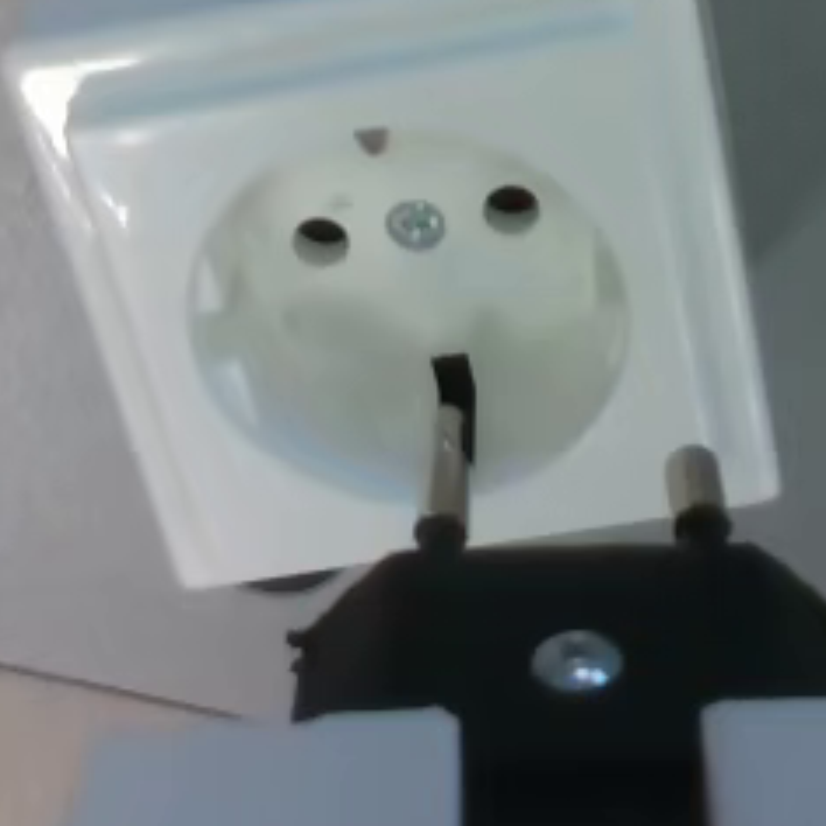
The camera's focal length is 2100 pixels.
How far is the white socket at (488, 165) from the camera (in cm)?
18.6
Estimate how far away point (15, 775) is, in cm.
28.6
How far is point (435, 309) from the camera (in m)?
0.210
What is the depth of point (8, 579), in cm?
27.0
